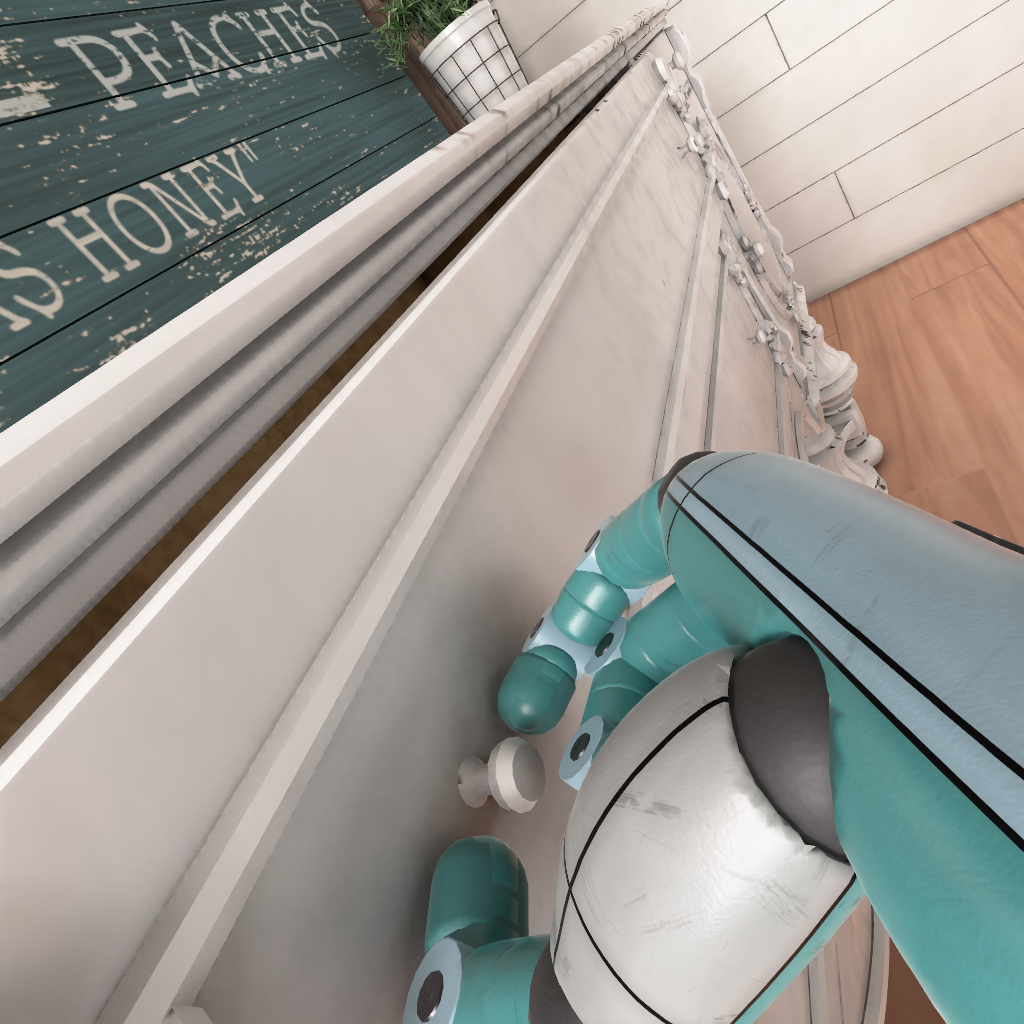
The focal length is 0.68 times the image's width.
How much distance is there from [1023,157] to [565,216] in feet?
7.18

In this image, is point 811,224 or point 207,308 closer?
point 207,308

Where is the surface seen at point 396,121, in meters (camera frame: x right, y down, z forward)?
(-0.200, -0.676, 1.219)

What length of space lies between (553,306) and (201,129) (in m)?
0.75

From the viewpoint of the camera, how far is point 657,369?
41.7 cm

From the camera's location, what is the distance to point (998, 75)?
1.81 meters

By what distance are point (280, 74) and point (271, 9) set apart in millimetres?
134

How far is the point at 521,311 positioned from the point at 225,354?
0.483 ft

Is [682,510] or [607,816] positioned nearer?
[607,816]

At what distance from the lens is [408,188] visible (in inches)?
10.83

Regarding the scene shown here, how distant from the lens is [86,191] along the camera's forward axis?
68.6 cm

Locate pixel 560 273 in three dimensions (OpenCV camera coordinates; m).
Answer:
(0.023, -0.112, 0.331)

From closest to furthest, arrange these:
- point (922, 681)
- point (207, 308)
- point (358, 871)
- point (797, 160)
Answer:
point (922, 681), point (358, 871), point (207, 308), point (797, 160)

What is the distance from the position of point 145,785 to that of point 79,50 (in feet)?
2.98

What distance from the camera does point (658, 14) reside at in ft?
3.49

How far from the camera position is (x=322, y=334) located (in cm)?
23.2

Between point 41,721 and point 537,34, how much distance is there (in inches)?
93.15

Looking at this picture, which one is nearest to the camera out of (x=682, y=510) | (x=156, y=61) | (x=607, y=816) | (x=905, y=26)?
(x=607, y=816)

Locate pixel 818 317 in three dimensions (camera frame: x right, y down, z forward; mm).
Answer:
(940, -596, 2161)

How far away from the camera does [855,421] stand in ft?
4.71

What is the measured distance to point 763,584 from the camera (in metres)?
0.10

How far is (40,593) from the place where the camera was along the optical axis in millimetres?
140

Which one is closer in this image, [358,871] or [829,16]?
[358,871]
